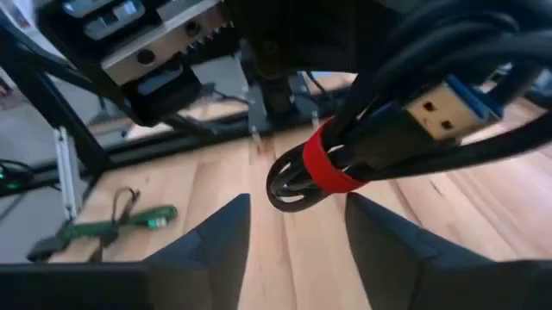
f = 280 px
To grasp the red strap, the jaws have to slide right.
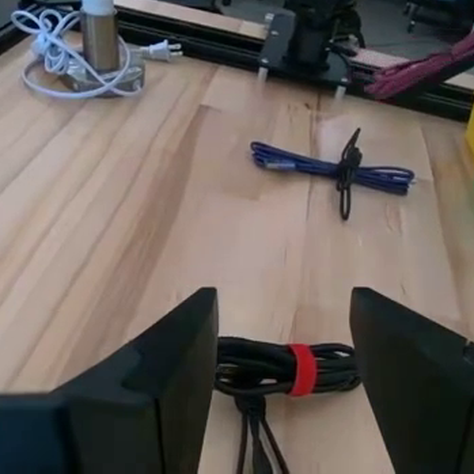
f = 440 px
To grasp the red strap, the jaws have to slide right.
